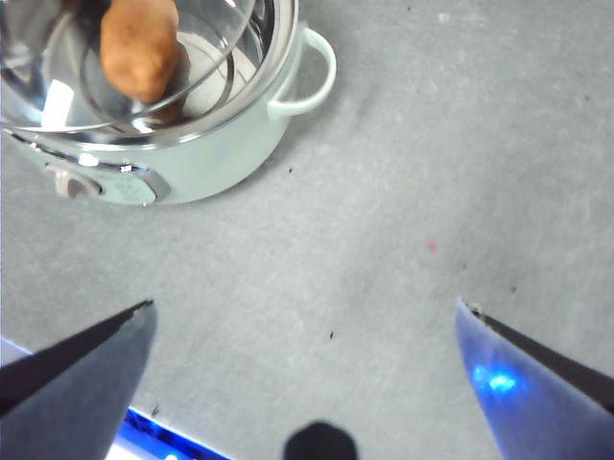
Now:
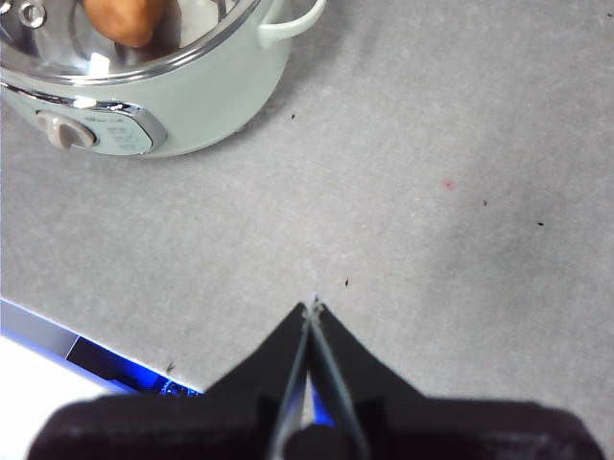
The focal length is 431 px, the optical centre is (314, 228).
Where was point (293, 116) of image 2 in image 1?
[290, 170]
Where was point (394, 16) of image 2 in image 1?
[391, 82]
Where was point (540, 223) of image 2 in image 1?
[514, 289]
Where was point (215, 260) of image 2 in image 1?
[206, 306]
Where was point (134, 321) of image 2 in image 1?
hidden
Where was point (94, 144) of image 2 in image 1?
[99, 194]
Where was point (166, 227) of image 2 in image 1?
[160, 271]
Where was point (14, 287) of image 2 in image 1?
[5, 323]
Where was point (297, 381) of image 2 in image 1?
on the gripper
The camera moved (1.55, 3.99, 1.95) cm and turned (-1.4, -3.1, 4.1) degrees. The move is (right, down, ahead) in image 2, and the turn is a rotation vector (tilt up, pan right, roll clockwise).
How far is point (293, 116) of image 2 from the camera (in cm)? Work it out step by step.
Same point in image 1: (290, 170)
Lens distortion: small
With the camera's turn undone = (290, 170) rotated by (1.4, 3.1, -4.1) degrees = (309, 160)
Parallax in y = 160 - 116 = 44 px
Pixels from centre = 160 - 228 = -68 px
Depth = (focal length × move down - pixels from centre × move ahead) / parallax = (431 × 3.99 - (-68) × 1.95) / 44 = (1719.69 - (-132.6)) / 44 = 1852.29 / 44 = 42.1 cm
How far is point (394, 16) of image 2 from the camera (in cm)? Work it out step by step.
Same point in image 1: (391, 82)
Lens distortion: small
With the camera's turn undone = (391, 82) rotated by (1.4, 3.1, -4.1) degrees = (405, 62)
Parallax in y = 62 - 16 = 46 px
Pixels from centre = 62 - 228 = -166 px
Depth = (focal length × move down - pixels from centre × move ahead) / parallax = (431 × 3.99 - (-166) × 1.95) / 46 = (1719.69 - (-323.7)) / 46 = 2043.39 / 46 = 44.4 cm
